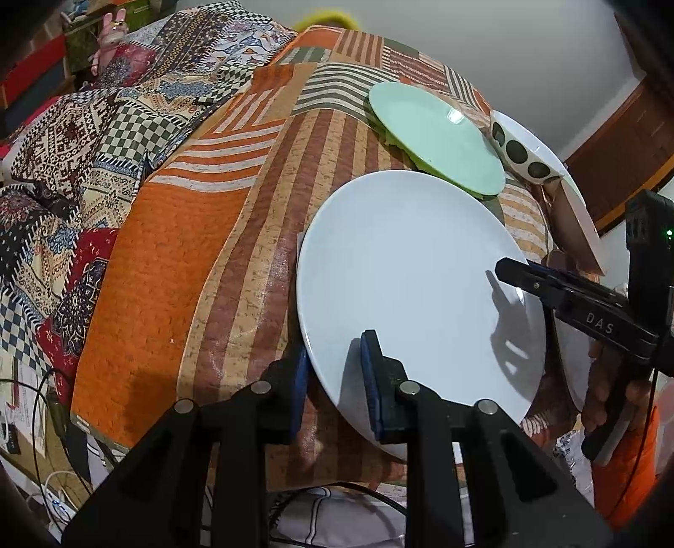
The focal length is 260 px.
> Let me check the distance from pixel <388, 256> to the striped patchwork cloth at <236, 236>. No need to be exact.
Roughly 9 cm in a straight line.
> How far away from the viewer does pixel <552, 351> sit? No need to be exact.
Looks like 16 cm.
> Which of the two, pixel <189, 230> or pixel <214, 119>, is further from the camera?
Pixel <214, 119>, I'd say.
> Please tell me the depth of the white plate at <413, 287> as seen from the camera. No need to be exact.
I'd estimate 15 cm.
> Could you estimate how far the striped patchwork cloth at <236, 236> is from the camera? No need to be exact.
Looks like 14 cm.
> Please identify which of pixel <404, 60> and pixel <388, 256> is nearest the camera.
Pixel <388, 256> is the nearer one.
